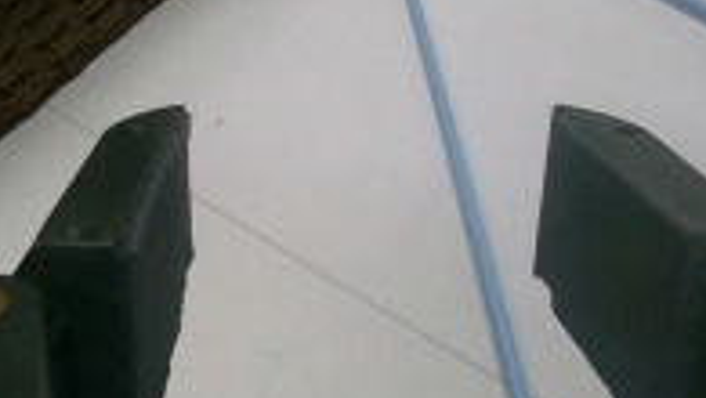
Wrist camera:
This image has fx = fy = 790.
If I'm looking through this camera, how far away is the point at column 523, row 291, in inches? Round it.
9 inches
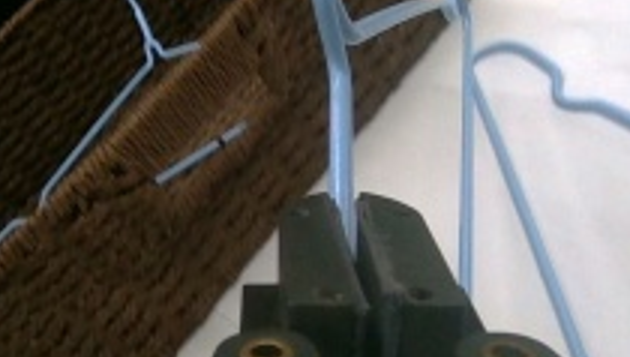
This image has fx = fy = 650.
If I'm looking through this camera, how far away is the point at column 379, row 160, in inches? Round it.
14 inches
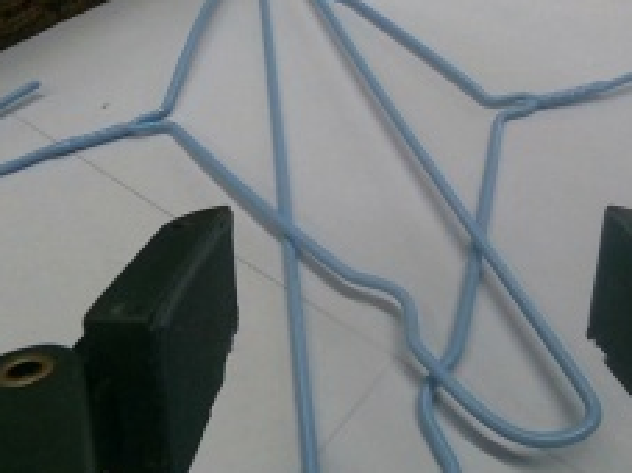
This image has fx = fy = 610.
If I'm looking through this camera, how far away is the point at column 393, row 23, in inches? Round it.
13 inches
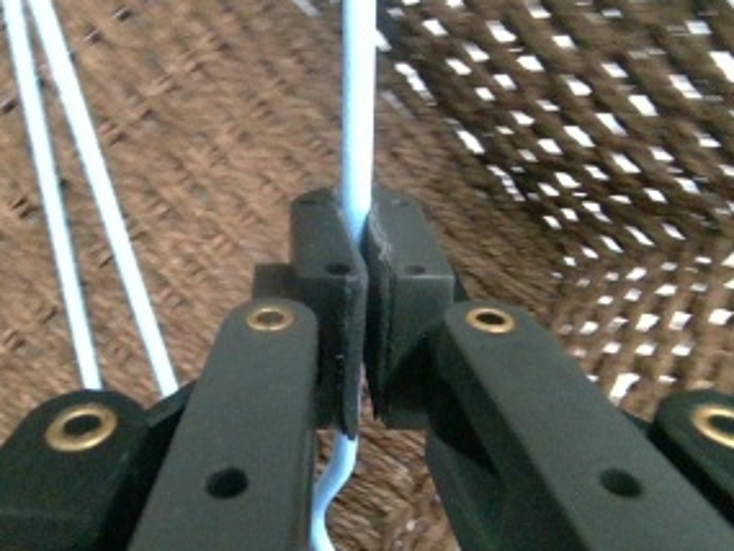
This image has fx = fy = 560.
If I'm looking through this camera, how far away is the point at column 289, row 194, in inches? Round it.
8 inches
